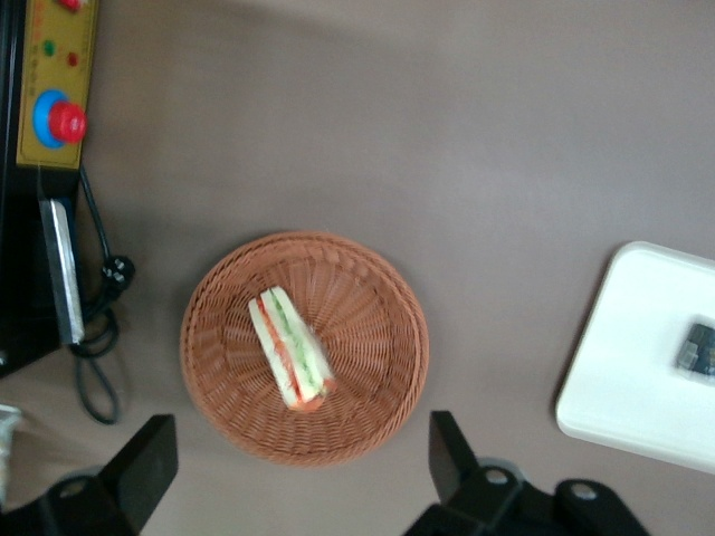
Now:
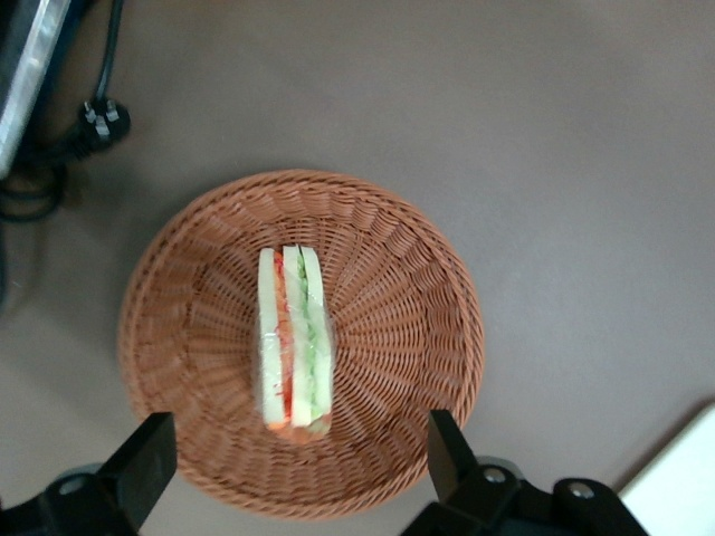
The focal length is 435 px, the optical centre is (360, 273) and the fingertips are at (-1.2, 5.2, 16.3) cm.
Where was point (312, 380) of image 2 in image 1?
[306, 370]
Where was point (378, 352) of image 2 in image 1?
[355, 329]
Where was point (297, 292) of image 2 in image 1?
[279, 319]
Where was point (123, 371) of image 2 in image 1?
[203, 414]
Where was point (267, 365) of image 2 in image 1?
[277, 373]
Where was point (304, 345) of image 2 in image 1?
[294, 351]
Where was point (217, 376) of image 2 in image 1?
[263, 392]
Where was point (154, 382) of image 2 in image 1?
[227, 412]
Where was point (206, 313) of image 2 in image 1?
[237, 356]
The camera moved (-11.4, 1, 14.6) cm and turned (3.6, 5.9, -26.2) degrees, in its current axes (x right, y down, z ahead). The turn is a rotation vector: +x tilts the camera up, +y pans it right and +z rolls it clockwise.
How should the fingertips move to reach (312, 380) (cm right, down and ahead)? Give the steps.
Same point in image 1: (306, 370)
Lens distortion: small
Without the rotation = (306, 370) rotated by (-3.6, -5.9, 26.2) degrees = (215, 355)
Shift in x = 215 - 312 = -97 px
Pixels from centre = 215 - 360 = -145 px
Depth = (focal length * move right - pixels from centre * move ahead) / shift = (435 * (-11.4) - (-145) * 14.6) / (-97) = (-4959 - (-2117)) / (-97) = -2842 / (-97) = 29.3 cm
Right of the camera = (x - centre x) * depth / focal length = (312 - 360) * 29.3 / 435 = -3.2 cm
Down from the camera = (y - centre y) * depth / focal length = (380 - 273) * 29.3 / 435 = 7.2 cm
Offset = (right, down, depth) - fingertips = (-3.2, 7.2, 29.3) - (-1.2, 5.2, 16.3) = (-2.0, 2.0, 13.0) cm
Would the fingertips close on that exact spot? no
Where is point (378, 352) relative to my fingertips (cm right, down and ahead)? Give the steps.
Same point in image 1: (355, 329)
Lens distortion: small
Without the rotation = (355, 329) rotated by (-3.6, -5.9, 26.2) degrees = (280, 338)
Shift in x = 280 - 378 = -98 px
Pixels from centre = 280 - 360 = -80 px
Depth = (focal length * move right - pixels from centre * move ahead) / shift = (435 * (-11.4) - (-80) * 14.6) / (-98) = (-4959 - (-1168)) / (-98) = -3791 / (-98) = 38.7 cm
Right of the camera = (x - centre x) * depth / focal length = (378 - 360) * 38.7 / 435 = 1.6 cm
Down from the camera = (y - centre y) * depth / focal length = (352 - 273) * 38.7 / 435 = 7.0 cm
Offset = (right, down, depth) - fingertips = (1.6, 7.0, 38.7) - (-1.2, 5.2, 16.3) = (2.8, 1.8, 22.4) cm
Would the fingertips close on that exact spot? no
